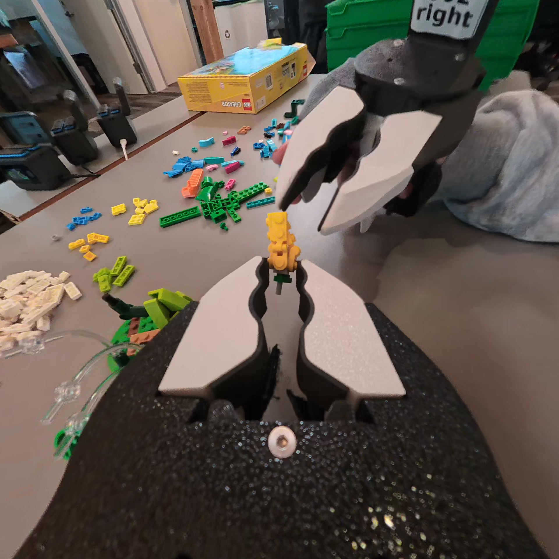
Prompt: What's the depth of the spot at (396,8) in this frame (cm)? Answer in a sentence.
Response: The image puts the spot at (396,8) at a depth of 35.4 centimeters.

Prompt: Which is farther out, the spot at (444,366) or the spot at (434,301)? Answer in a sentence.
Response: Between the spot at (444,366) and the spot at (434,301), the more distant from the lens is the spot at (434,301).

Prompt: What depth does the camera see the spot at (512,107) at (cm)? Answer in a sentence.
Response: In this image, the depth of the spot at (512,107) is roughly 17.8 centimeters.

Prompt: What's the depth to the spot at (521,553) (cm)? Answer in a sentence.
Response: From the viewpoint of this photo, the spot at (521,553) is 4.0 centimeters away.

